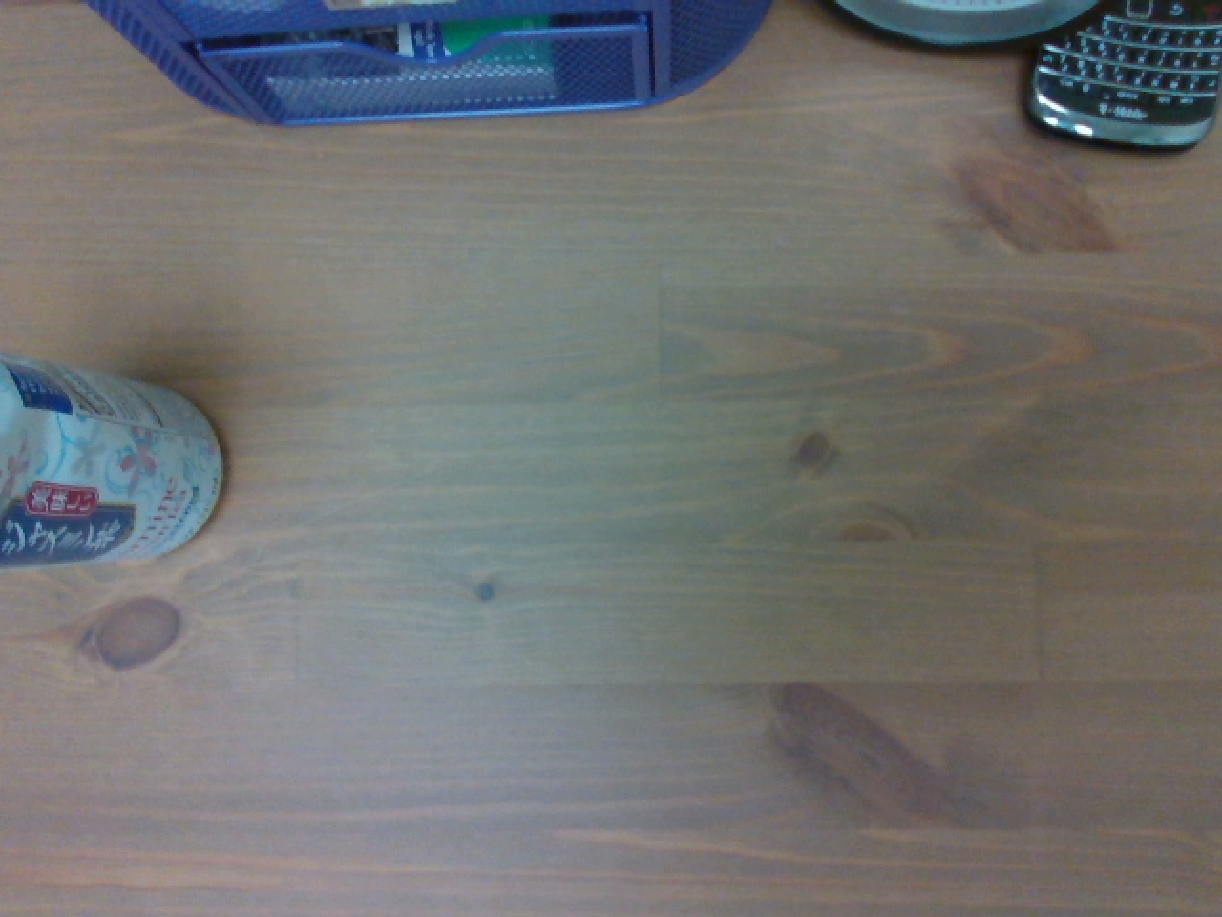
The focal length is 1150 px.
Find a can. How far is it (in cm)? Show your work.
Position in the image: (96, 491)
Endpoints: (111, 375), (111, 560)
Apparent size = 560 - 375 = 185 px
Actual size ≈ 5.2 cm
Distance = focal length * actual size / apparent size = 1150 * 5.2 / 185 = 32.3 cm
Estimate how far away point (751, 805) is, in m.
0.368
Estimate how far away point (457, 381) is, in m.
0.377
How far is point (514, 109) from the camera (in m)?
0.373
